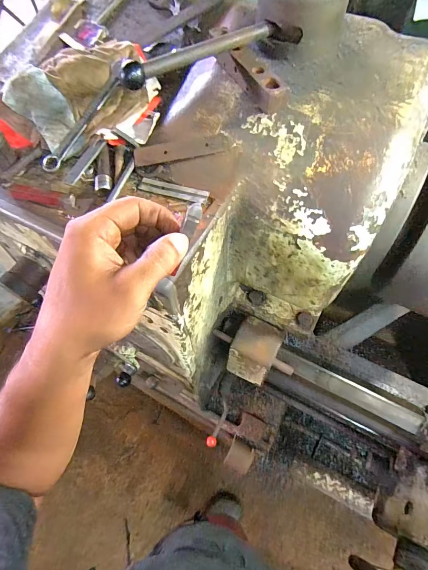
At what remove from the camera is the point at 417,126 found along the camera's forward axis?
1.193 ft

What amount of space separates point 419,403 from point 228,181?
21.03 inches

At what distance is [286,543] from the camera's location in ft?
3.867

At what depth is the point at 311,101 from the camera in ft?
1.219

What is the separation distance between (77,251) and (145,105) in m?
0.308

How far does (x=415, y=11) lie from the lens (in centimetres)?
126.3

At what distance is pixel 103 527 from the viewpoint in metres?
1.170

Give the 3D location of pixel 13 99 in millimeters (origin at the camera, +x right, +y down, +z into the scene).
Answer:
(-242, -224, 378)

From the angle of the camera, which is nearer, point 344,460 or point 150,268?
point 150,268

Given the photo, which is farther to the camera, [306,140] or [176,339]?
[176,339]

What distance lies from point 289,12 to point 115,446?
146.8 cm

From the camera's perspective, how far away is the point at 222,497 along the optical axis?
1275 millimetres

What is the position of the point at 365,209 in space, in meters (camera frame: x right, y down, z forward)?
(0.164, -0.082, 0.347)

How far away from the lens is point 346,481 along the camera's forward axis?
112.4cm

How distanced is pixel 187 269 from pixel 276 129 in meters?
0.195

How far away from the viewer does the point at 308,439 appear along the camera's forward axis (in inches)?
49.87

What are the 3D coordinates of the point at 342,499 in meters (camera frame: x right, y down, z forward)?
(0.439, 0.734, 1.106)

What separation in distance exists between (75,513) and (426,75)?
5.126ft

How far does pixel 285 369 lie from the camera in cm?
58.6

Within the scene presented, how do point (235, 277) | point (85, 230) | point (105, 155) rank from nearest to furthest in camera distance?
point (85, 230) < point (105, 155) < point (235, 277)

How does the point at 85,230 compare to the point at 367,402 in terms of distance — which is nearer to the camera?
the point at 85,230

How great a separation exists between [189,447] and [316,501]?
0.527 m

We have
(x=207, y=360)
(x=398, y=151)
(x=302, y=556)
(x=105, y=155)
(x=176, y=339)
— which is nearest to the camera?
(x=398, y=151)
